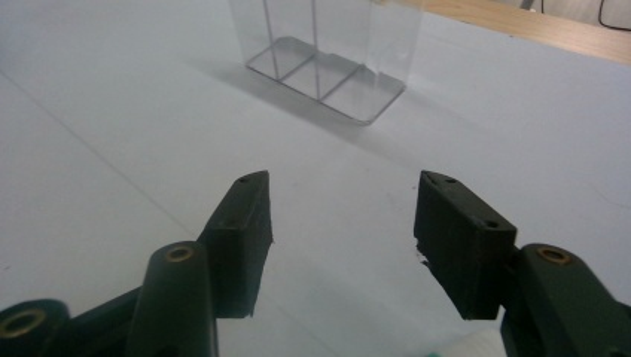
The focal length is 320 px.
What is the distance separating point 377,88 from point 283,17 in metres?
0.08

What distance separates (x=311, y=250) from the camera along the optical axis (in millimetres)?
174

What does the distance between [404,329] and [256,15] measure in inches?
8.60

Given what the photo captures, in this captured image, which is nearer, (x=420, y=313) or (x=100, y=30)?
(x=420, y=313)

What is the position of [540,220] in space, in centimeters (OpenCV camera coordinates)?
(12.4, 2.4, 17.6)

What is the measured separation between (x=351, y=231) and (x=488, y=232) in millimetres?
113

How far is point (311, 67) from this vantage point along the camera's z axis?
22.3cm

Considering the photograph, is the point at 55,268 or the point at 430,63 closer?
the point at 55,268

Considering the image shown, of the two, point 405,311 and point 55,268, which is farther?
point 55,268

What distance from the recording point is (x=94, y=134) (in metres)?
0.24

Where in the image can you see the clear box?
(328, 67)

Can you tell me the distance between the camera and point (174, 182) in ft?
0.68

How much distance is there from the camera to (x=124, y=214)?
0.637 ft

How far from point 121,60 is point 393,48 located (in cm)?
24.5

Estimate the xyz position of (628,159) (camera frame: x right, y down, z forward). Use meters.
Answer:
(0.193, -0.011, 0.198)

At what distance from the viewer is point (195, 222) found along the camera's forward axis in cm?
18.8

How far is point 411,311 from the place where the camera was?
153 mm

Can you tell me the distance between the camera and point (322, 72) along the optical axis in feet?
0.72
